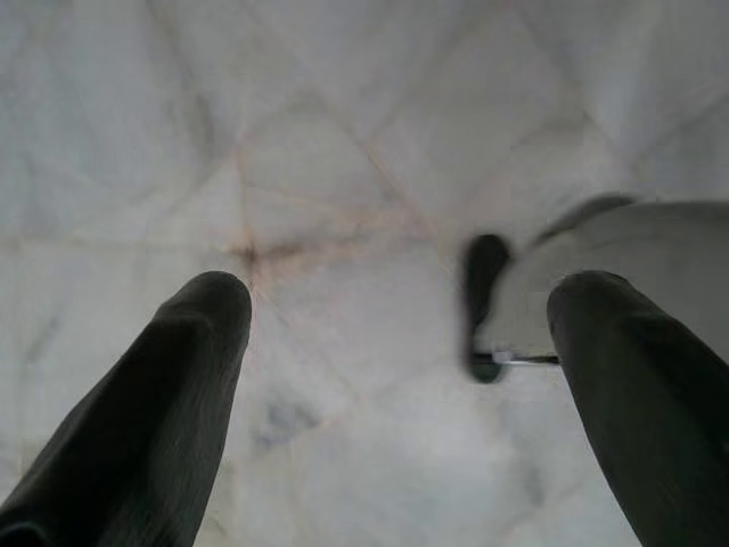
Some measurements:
Q1. i need the depth for the spot at pixel (556,65)
A1. 56.0 centimeters

Q2. Kindly provide the distance between the spot at pixel (493,519) and the spot at pixel (500,429).
A2. 12.7 centimeters

Q3. is the camera less than 30 centimeters away from the spot at pixel (255,58)
A3. no

Q4. depth of the spot at pixel (477,400)
A4. 60.7 centimeters

Q5. The spot at pixel (416,418) is how far from the camera?
A5. 61.8 centimeters

